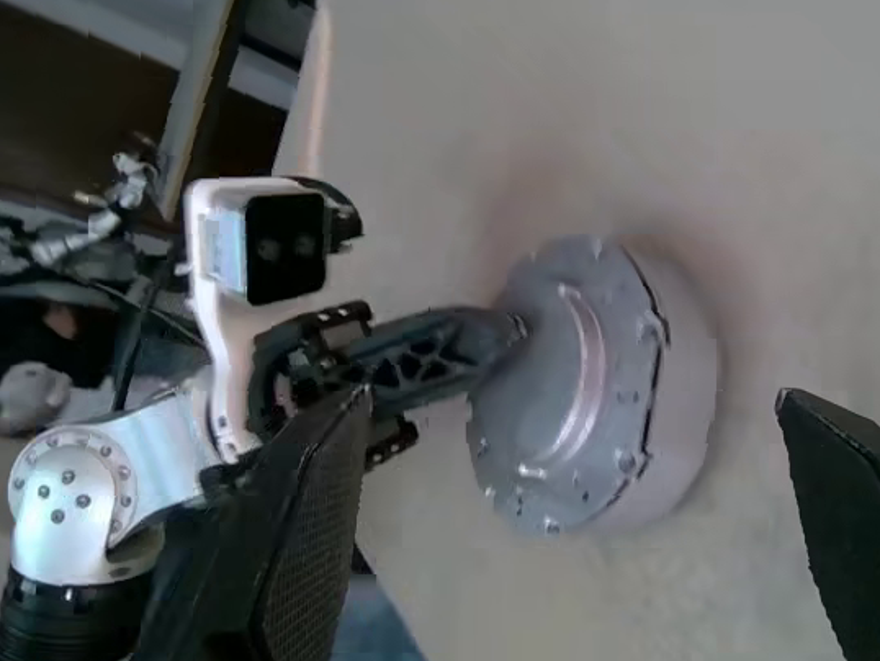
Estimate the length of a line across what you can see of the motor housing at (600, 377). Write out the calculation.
Physical size ~ 8.8 cm
Endpoints: (554, 534), (638, 252)
Size in the image = sqrt((638 - 554)**2 + (534 - 252)**2) = 294 px
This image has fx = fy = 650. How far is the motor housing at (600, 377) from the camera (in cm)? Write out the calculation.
Depth = focal length * physical size / size in the image = 650 * 8.8 / 294 = 19.5 cm
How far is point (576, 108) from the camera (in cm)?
28.8
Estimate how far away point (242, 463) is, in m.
0.22
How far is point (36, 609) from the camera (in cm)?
26.0
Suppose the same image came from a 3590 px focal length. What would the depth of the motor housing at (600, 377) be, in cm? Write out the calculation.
Depth = focal length * physical size / size in the image = 3590 * 8.8 / 294 = 107.5 cm
